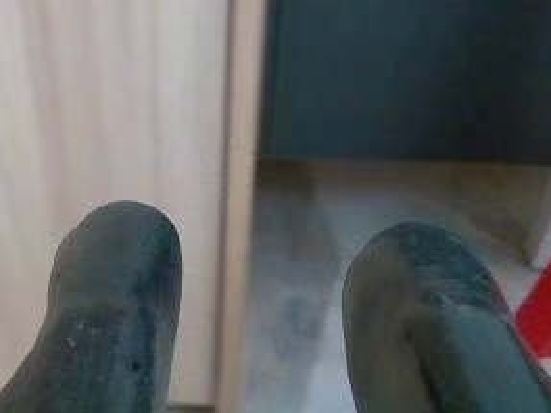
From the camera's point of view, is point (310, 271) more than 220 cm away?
No.
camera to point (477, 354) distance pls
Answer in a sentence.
Looking through the camera, point (477, 354) is about 7.2 cm away.
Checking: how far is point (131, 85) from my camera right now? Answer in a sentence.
By my estimate, point (131, 85) is 44.5 cm from the camera.
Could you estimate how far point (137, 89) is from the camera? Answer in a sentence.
The camera sees point (137, 89) at a depth of 44.6 cm.
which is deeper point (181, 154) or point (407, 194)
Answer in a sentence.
Comparing point (181, 154) with point (407, 194), the object at greater depth is point (407, 194).
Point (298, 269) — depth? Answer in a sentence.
The distance between the lens and point (298, 269) is 91.9 cm.
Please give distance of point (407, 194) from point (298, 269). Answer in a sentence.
distance from point (407, 194) to point (298, 269) is roughly 20.5 cm
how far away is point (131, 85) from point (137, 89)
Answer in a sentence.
Going straight from point (137, 89) to point (131, 85) covers 0.4 cm.
